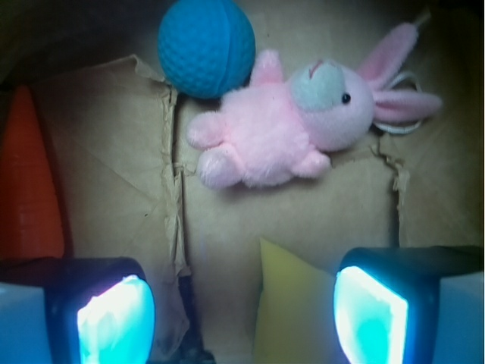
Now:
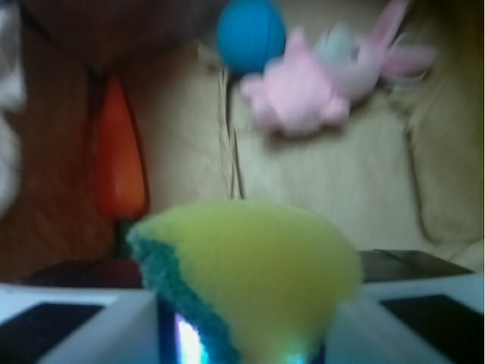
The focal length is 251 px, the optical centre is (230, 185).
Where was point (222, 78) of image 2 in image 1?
[168, 99]
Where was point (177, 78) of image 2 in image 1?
[108, 92]
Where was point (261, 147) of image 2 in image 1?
[216, 194]
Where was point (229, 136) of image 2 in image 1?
[175, 181]
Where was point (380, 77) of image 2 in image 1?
[369, 122]
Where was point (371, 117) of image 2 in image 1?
[351, 166]
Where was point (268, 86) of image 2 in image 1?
[226, 133]
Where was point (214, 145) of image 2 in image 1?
[155, 189]
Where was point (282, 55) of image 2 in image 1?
[247, 86]
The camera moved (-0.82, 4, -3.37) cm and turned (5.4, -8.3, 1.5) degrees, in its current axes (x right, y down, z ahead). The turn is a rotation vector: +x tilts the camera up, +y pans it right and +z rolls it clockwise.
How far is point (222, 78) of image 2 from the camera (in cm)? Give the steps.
Match in image 1: (168, 99)
Lens distortion: small
Without the rotation = (168, 99) rotated by (-5.4, 8.3, -1.5) degrees = (205, 128)
Disparity in y = 128 - 78 = 50 px
Pixels from centre = 128 - 185 = -57 px
Depth = (focal length * move down - pixels from centre * move ahead) / disparity = (251 * 4 - (-57) * (-3.37)) / 50 = (1004 - 192.09) / 50 = 811.91 / 50 = 16.2 cm
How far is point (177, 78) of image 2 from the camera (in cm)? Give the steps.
Match in image 1: (108, 92)
Lens distortion: small
Without the rotation = (108, 92) rotated by (-5.4, 8.3, -1.5) degrees = (151, 125)
Disparity in y = 125 - 78 = 47 px
Pixels from centre = 125 - 185 = -60 px
Depth = (focal length * move down - pixels from centre * move ahead) / disparity = (251 * 4 - (-60) * (-3.37)) / 47 = (1004 - 202.2) / 47 = 801.8 / 47 = 17.1 cm
